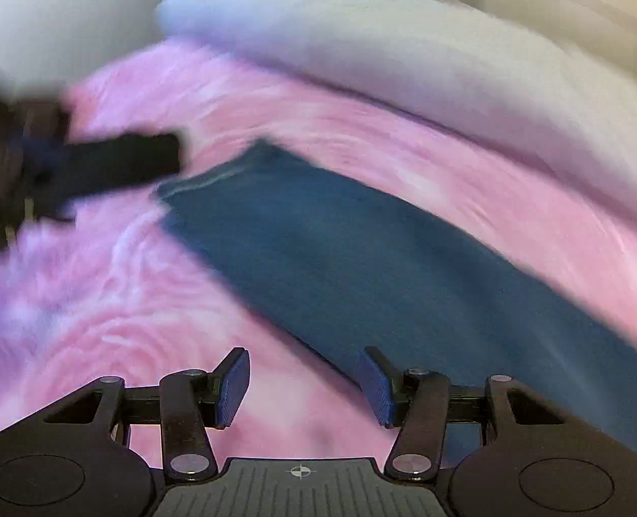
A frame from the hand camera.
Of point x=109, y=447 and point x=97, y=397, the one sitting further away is point x=97, y=397.
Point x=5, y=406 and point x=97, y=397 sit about 10 inches from each other.
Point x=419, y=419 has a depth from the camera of 3 inches.
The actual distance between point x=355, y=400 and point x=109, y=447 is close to 8 inches.
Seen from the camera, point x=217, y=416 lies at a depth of 3 inches.
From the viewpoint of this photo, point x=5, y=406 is 8 inches away.
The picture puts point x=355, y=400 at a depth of 9 inches.
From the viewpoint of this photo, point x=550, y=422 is 3 inches away.
